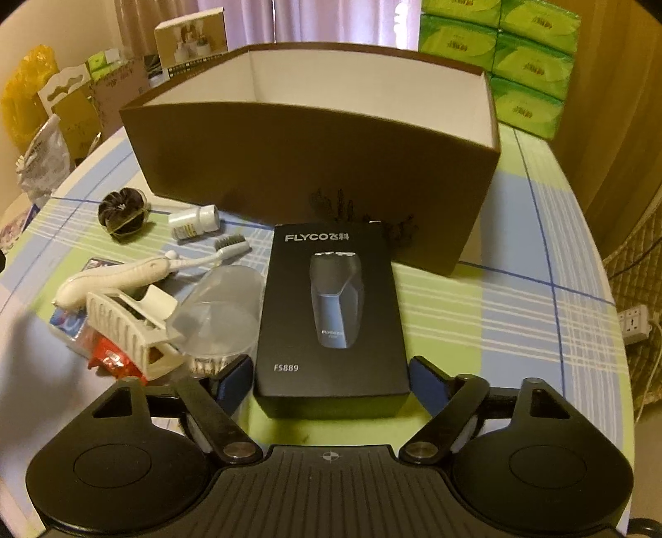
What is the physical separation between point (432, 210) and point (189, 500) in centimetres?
20.1

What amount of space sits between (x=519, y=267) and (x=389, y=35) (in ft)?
4.286

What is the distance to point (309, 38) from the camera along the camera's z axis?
3.558ft

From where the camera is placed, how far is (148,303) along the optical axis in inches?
7.71

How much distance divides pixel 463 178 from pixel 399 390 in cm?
12.6

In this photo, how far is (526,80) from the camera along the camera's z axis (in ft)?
1.103

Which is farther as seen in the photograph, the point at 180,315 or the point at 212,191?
the point at 212,191

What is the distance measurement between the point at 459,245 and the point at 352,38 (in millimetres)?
1374

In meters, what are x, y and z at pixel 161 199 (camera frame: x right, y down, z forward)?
(-0.199, -0.102, 0.316)

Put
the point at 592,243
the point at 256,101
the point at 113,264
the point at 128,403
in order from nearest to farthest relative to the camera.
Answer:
1. the point at 128,403
2. the point at 113,264
3. the point at 592,243
4. the point at 256,101

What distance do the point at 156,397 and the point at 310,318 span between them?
10.1 centimetres

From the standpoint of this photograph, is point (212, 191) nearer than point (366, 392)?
No

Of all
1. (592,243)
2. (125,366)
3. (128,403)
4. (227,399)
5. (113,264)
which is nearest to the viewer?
(128,403)

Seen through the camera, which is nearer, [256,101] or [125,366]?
[125,366]

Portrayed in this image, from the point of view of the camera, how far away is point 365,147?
17.8 cm

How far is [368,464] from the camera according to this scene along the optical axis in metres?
0.053

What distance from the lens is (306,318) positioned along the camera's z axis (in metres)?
0.168

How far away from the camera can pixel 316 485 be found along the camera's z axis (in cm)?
4.8

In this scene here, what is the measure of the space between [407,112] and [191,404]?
0.418 metres

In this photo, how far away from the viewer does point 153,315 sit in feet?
0.610

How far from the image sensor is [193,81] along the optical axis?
0.973 ft

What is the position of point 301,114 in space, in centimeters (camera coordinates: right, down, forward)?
(-1.9, -10.9, 17.4)

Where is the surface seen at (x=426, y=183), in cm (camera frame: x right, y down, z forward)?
(6.0, -6.5, 18.0)
